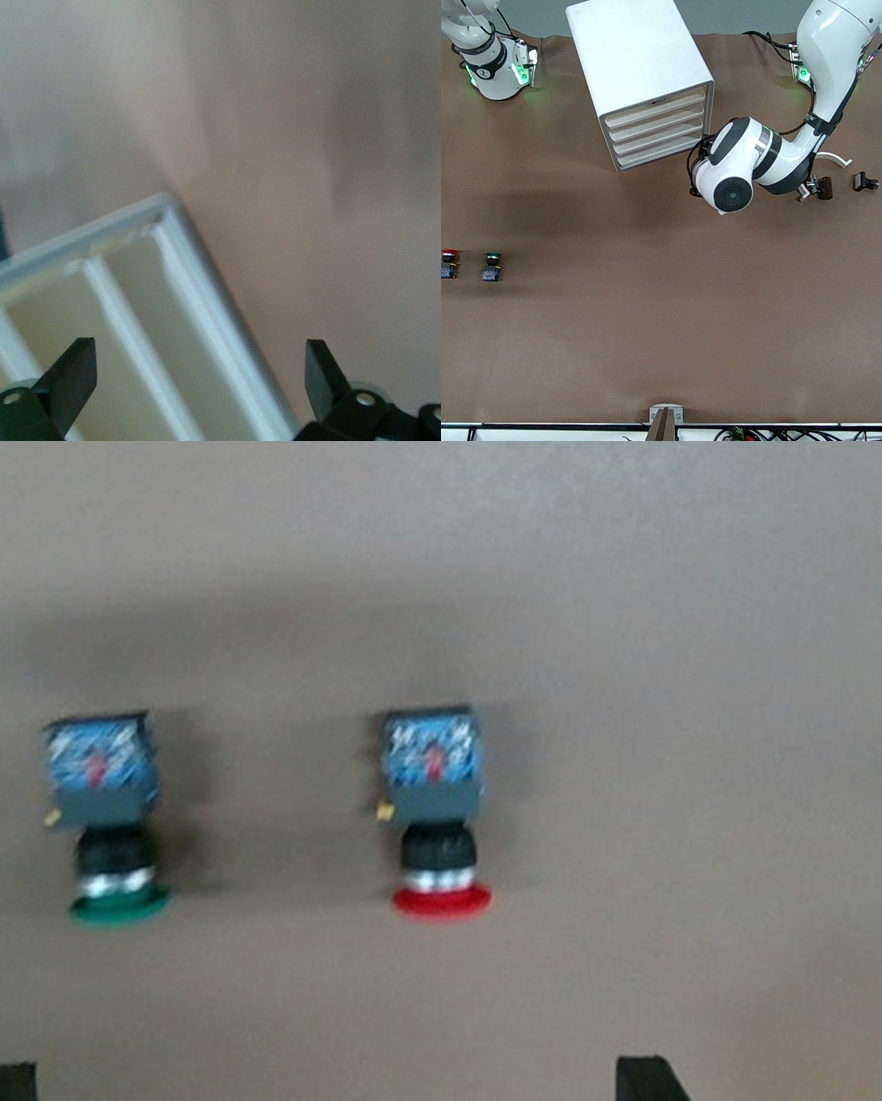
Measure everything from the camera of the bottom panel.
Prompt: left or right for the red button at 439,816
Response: right

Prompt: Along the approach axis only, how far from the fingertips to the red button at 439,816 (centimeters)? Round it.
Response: 20 centimetres

